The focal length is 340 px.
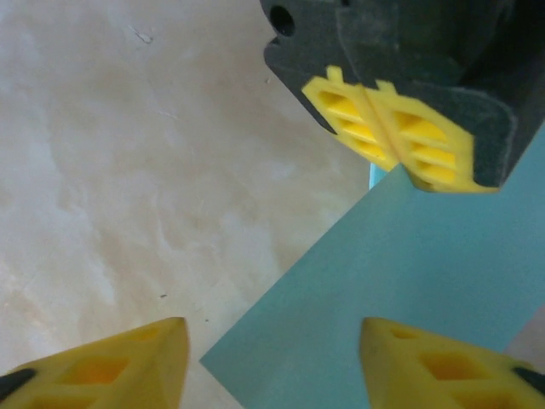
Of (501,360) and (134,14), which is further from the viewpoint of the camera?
(134,14)

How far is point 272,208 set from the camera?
0.123 metres

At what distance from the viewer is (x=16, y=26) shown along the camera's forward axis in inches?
4.55

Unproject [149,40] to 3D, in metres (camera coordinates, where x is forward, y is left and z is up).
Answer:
(0.124, 0.046, 0.063)

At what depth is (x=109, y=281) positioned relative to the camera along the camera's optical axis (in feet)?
0.355

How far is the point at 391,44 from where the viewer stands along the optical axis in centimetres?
4.7

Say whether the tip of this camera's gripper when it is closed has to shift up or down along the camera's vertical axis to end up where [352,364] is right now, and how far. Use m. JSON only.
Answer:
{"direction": "down", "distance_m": 0.019}

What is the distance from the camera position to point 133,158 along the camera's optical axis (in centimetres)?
11.6

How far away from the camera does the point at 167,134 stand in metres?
0.120

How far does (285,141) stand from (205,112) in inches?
1.24

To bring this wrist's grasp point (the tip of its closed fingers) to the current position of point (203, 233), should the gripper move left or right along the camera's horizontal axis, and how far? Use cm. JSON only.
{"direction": "left", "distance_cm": 2.5}

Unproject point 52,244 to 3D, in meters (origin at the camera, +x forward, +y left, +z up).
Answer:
(0.107, 0.071, -0.012)

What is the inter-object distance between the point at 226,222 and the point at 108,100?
0.198 ft

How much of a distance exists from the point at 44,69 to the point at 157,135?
0.044m

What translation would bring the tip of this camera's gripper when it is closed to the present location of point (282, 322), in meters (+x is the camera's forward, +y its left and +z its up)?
(0.018, -0.003, -0.003)

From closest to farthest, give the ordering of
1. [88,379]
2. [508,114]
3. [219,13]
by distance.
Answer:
[508,114] < [88,379] < [219,13]

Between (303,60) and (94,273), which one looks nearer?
(303,60)

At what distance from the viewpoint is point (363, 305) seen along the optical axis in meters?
0.118

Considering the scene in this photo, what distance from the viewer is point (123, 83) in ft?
0.392

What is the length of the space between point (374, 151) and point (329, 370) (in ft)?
0.244

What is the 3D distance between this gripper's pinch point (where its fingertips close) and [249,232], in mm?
38

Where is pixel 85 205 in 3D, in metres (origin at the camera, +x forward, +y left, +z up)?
(0.110, 0.062, 0.001)

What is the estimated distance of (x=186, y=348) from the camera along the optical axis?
91 millimetres

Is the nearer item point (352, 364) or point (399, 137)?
point (399, 137)

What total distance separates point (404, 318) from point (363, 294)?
19 millimetres

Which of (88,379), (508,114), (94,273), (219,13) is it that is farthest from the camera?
(219,13)
